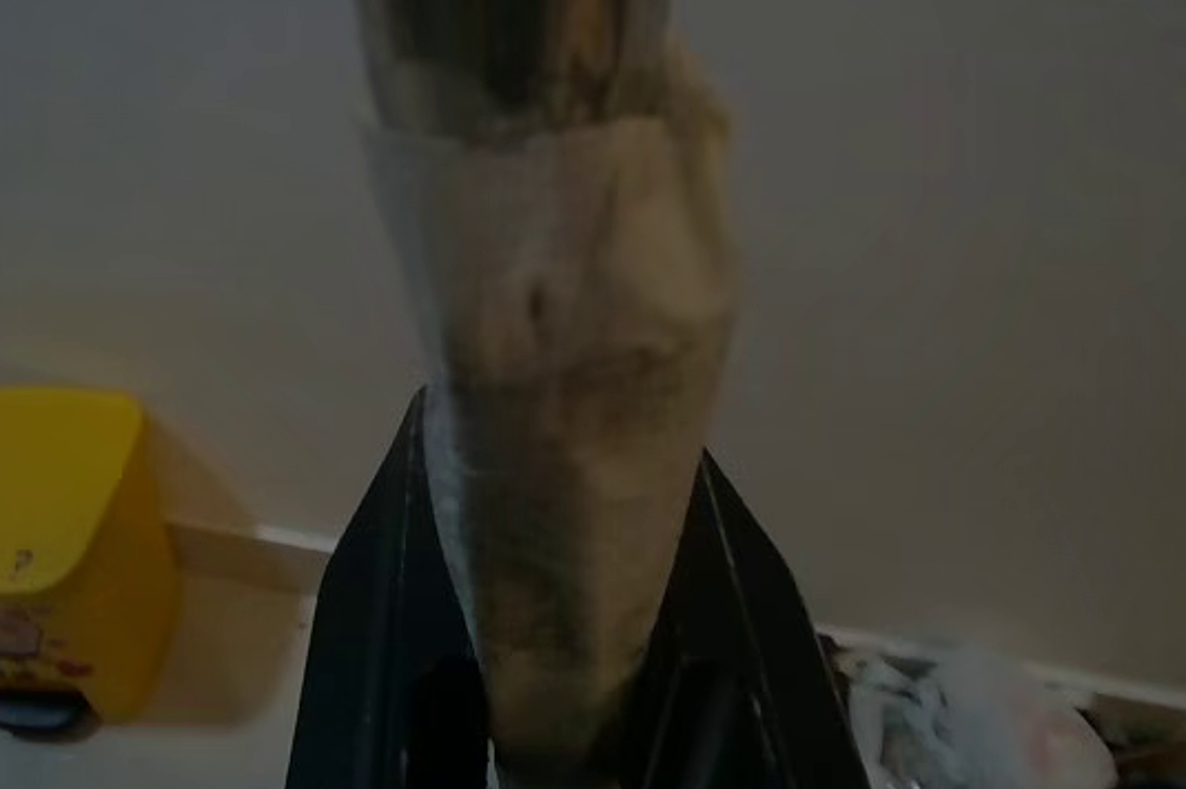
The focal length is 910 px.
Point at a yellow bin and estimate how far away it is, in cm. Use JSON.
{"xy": [80, 595], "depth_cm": 81.1}
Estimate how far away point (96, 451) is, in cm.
87.8
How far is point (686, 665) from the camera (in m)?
0.06
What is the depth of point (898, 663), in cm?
90.8
